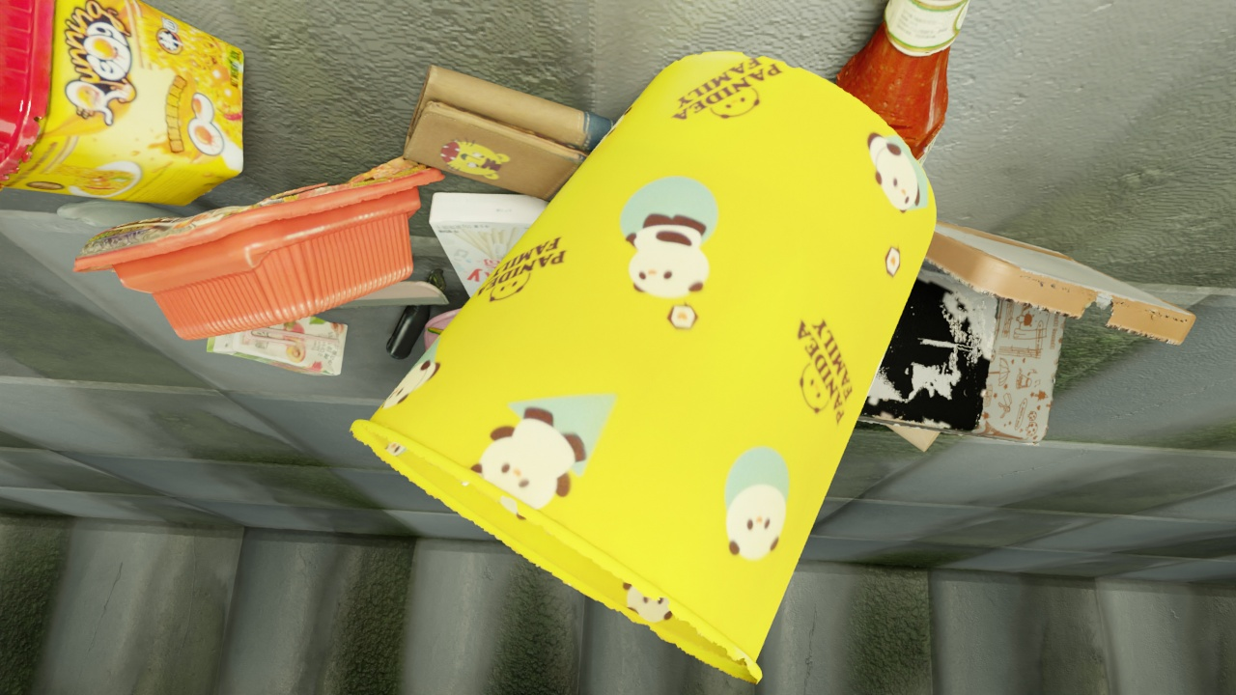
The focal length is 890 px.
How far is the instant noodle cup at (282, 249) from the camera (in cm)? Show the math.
Edges: (74, 267), (443, 176)
Real size ≈ 24.1 cm
Size in pixels = √((443 - 74)² + (267 - 176)²) = 380 px
Distance = focal length × real size / size in pixels = 890 × 24.1 / 380 = 56.4 cm
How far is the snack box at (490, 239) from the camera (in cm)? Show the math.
Edges: (430, 208), (545, 208)
Real size ≈ 9.1 cm
Size in pixels = 545 - 430 = 115 px
Distance = focal length × real size / size in pixels = 890 × 9.1 / 115 = 70.4 cm
